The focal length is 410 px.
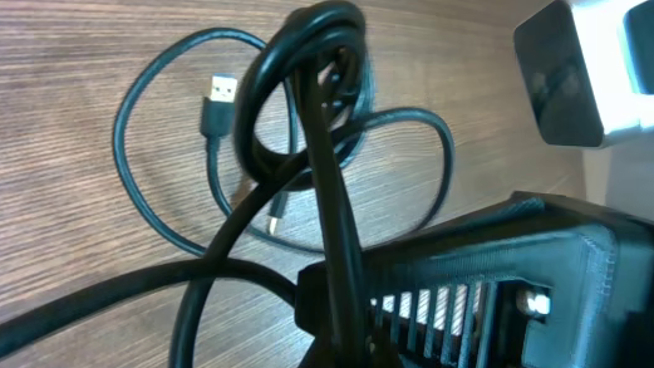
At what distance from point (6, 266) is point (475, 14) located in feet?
1.657

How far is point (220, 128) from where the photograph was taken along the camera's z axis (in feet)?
0.893

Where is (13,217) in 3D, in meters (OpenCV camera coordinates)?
(-0.152, 0.017, 0.207)

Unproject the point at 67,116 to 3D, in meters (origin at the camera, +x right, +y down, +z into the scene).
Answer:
(-0.135, -0.035, 0.223)

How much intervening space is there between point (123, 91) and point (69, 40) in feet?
0.110

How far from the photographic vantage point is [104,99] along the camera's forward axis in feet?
0.768

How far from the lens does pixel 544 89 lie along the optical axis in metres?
0.122

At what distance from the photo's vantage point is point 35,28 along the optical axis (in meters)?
0.216

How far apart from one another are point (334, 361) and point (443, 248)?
46mm

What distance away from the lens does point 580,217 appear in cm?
9.6

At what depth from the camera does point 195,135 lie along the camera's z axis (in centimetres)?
26.6

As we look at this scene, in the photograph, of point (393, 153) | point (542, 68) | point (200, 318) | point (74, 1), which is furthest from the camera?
point (393, 153)

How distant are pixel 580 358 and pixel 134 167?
9.21 inches

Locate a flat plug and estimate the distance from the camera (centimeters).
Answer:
(221, 104), 27.3 centimeters

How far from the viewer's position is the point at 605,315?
3.45 inches

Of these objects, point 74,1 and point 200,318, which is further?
point 200,318

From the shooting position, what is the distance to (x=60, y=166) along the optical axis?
22.0cm
